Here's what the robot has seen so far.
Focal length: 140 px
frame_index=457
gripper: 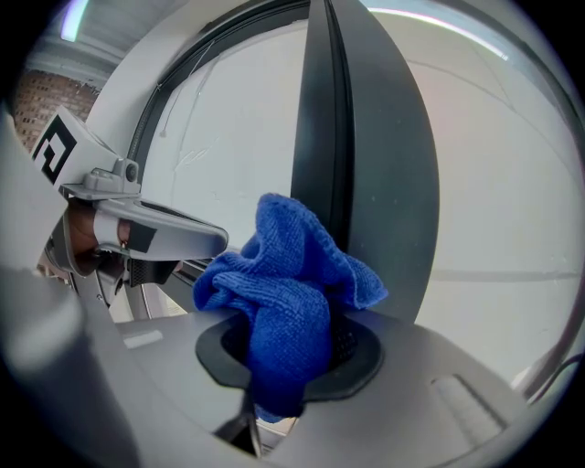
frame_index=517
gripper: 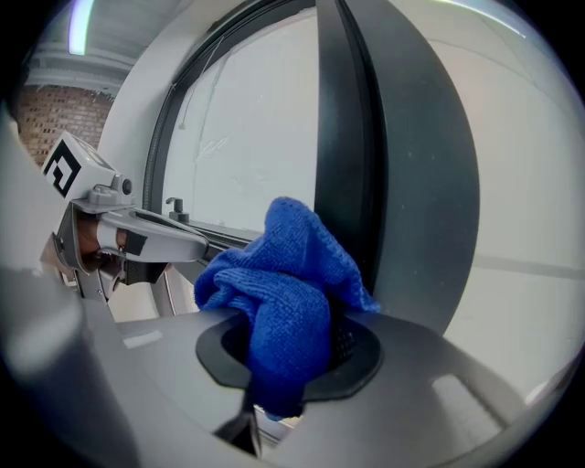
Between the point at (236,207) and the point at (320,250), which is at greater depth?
the point at (236,207)
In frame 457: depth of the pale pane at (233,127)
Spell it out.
twenty-four centimetres
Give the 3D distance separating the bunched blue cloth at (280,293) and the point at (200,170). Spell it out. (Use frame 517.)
forty-one centimetres
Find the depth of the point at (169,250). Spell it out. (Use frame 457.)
eight centimetres
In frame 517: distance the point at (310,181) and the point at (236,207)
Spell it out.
sixteen centimetres
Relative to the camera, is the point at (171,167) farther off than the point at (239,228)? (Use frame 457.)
yes
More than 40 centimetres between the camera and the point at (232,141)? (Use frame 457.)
no
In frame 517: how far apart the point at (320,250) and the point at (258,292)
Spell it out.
four centimetres
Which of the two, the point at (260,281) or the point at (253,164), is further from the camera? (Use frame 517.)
the point at (253,164)
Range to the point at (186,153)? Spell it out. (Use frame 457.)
twenty-nine centimetres
